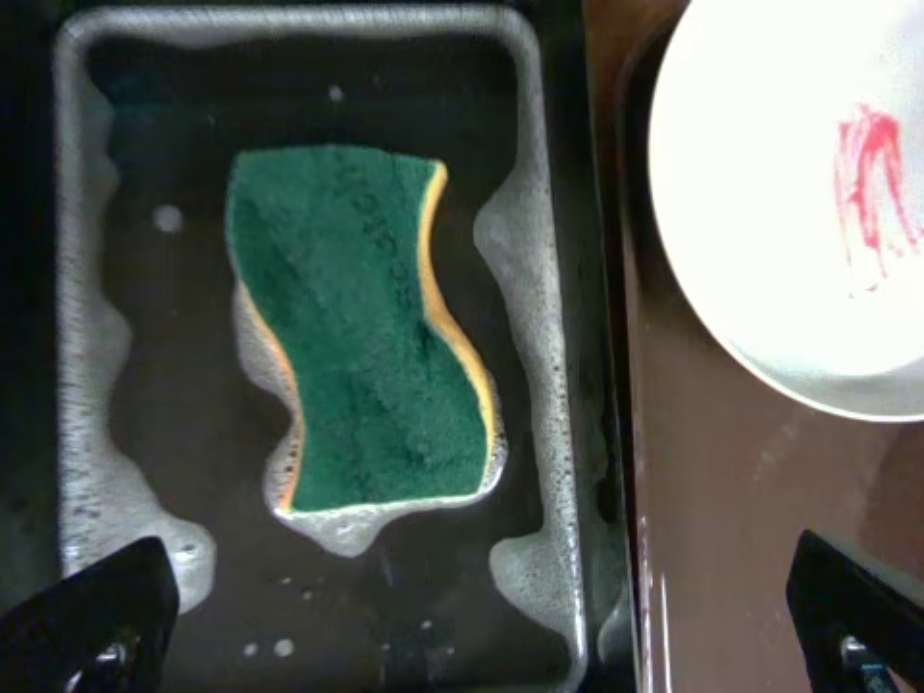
[request] Give a pixel on any container, and its distance along the optical axis in m. Format: JSON
[reply] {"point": [14, 289], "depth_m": 0.210}
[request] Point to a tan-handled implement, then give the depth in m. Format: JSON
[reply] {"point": null, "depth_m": null}
[request] How far ahead along the tool axis is the tray at [717, 503] from the TCP? I need it in m. Format: JSON
[reply] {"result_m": 0.113}
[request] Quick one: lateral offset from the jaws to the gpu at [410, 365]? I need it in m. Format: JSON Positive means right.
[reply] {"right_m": null}
